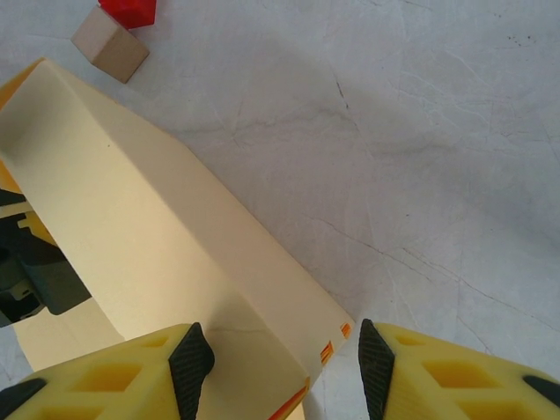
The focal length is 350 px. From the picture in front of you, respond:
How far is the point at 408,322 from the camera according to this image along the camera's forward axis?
17.0 centimetres

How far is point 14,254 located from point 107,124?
6.1cm

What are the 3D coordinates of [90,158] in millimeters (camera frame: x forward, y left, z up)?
(120, 66, 18)

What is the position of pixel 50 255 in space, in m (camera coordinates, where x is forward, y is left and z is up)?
(0.134, 0.090, -0.018)

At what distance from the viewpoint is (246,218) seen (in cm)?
18.8

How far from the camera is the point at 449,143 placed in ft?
0.570

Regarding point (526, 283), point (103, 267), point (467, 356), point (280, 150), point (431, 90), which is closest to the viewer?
point (467, 356)

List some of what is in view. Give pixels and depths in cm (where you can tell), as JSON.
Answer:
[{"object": "red block", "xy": [128, 10]}, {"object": "small wooden block", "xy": [109, 43], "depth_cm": 21.9}]

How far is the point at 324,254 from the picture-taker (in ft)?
0.616

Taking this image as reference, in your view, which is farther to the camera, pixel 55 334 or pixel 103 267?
pixel 55 334

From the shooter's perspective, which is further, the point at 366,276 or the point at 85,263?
the point at 366,276

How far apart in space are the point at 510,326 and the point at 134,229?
165mm

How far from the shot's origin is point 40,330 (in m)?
0.241

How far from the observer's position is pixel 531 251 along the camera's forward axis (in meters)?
0.157

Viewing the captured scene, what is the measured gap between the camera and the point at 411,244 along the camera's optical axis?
0.174m

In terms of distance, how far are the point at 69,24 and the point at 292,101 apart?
20.9cm

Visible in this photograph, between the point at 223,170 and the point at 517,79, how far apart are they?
16.1cm

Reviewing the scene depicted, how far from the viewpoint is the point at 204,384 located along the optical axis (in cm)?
10.1
